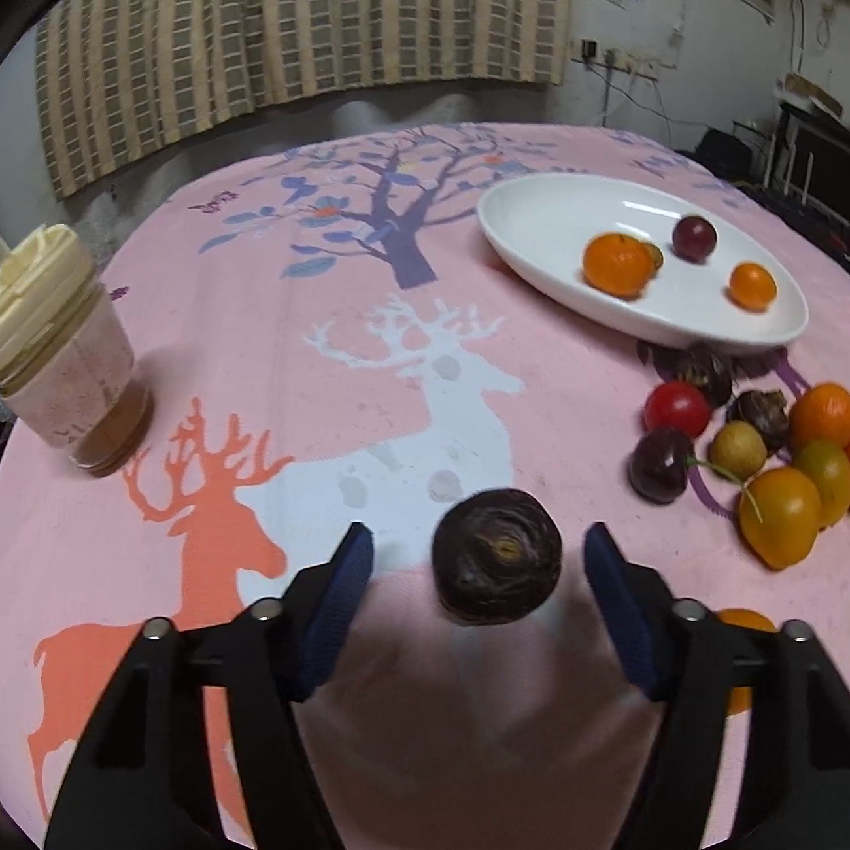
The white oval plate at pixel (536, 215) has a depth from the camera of thirty centimetres.
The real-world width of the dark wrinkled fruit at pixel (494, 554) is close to four centimetres.
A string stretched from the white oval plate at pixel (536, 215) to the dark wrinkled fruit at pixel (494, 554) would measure twenty-eight centimetres.
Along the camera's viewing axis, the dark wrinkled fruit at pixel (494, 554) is twelve centimetres out.
